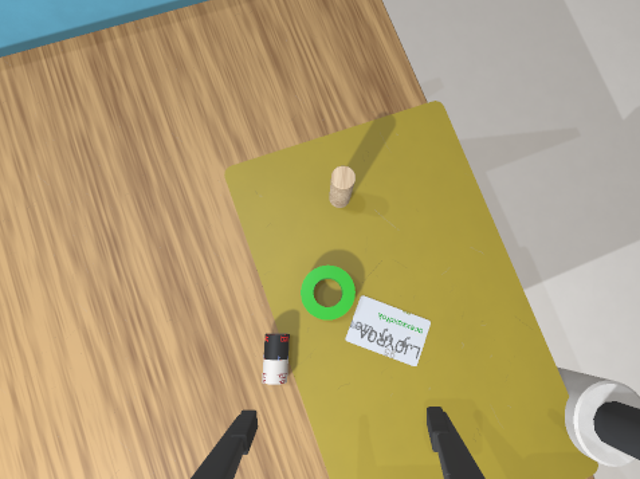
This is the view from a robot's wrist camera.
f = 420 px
* **the cylinder at pixel (341, 185) distance from fingertips:** 286 mm
* **the card at pixel (388, 330) depth (from camera):** 470 mm
* **Cam-frame fingertip up/down to face the surface at (38, 459):** down
* **fingertip-to-roll of tape at pixel (340, 279) lateral offset:** left by 17 mm
* **sideways move to the battery at pixel (275, 358):** left by 82 mm
